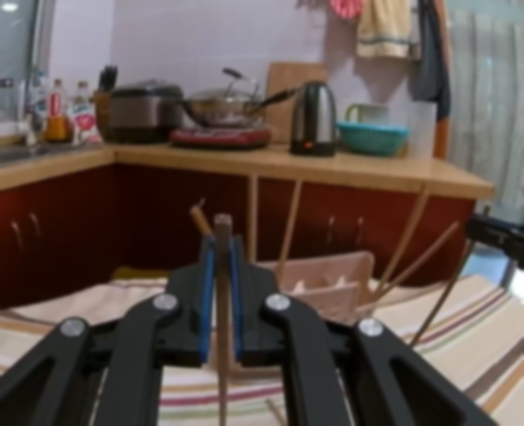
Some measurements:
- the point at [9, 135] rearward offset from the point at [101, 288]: 356 mm
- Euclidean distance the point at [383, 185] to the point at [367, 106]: 436 mm
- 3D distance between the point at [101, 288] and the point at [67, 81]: 1195 mm
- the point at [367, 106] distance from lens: 974 mm
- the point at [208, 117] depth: 950 mm
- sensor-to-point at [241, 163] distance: 759 mm
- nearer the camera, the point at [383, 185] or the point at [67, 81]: the point at [383, 185]
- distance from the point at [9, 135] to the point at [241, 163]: 987 mm
